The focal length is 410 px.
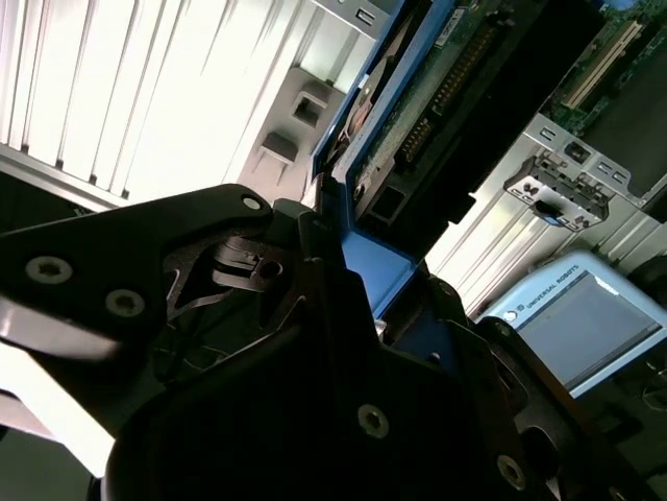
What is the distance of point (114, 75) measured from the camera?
429 mm

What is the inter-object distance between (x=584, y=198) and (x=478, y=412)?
1.124 ft

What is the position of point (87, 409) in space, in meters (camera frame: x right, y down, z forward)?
(-0.037, 0.024, 0.062)

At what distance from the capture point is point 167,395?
63mm

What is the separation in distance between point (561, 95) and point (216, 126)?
0.364m

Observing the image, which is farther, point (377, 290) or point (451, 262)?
point (451, 262)

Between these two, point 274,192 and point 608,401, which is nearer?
point 274,192

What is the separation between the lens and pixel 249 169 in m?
0.474

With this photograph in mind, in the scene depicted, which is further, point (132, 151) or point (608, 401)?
point (608, 401)

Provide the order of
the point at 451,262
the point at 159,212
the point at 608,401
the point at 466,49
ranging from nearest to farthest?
the point at 159,212, the point at 466,49, the point at 451,262, the point at 608,401

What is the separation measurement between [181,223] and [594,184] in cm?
37.4

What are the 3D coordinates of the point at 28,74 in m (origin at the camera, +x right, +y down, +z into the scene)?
(-0.320, -0.183, 0.430)

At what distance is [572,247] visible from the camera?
513 mm

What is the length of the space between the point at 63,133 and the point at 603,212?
563 mm

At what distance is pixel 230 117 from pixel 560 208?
34.2 cm

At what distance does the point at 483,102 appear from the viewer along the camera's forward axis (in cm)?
11.0

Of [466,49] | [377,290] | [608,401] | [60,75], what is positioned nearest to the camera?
[466,49]

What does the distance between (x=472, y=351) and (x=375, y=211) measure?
0.170 feet

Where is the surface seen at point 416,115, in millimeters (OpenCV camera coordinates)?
(25, -40, 124)

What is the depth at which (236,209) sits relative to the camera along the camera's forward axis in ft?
0.341

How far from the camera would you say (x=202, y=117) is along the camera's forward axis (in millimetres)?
451

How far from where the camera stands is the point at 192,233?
0.294ft

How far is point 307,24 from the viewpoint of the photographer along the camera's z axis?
1.322 feet
